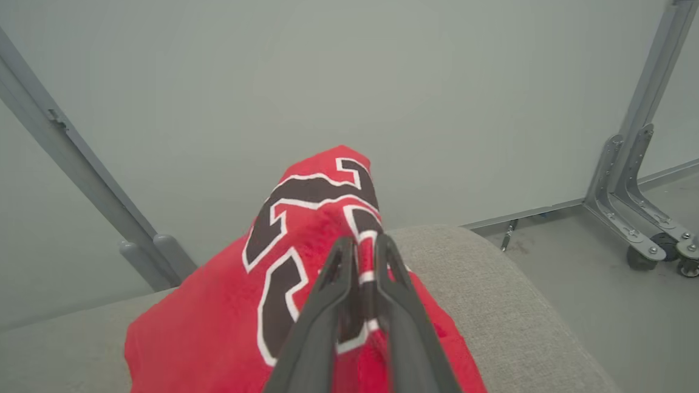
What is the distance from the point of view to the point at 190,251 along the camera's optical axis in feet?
2.118

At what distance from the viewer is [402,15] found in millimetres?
455

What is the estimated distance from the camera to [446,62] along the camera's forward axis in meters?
0.498

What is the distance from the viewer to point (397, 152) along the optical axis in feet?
1.891

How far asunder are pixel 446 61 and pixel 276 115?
0.957 feet

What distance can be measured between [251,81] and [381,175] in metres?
0.280

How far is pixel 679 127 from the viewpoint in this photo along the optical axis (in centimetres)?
60.0

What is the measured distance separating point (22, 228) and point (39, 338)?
1.305 feet

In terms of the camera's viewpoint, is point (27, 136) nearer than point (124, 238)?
Yes

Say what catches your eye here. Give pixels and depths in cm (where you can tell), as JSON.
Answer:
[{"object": "garment", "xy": [212, 325]}, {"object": "slanted grey strut", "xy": [61, 137], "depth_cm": 48.6}]

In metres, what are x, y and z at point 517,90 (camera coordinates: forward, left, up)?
(0.535, -0.298, 0.189)

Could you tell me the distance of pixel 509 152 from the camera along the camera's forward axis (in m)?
0.607

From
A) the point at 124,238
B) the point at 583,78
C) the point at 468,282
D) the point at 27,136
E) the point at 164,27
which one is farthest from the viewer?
the point at 124,238

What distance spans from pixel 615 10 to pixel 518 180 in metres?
0.325

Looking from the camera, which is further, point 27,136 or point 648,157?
point 648,157

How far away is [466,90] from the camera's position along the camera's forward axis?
20.75 inches

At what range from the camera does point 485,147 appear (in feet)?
1.952

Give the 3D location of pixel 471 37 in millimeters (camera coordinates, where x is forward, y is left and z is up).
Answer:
(481, -192, 251)
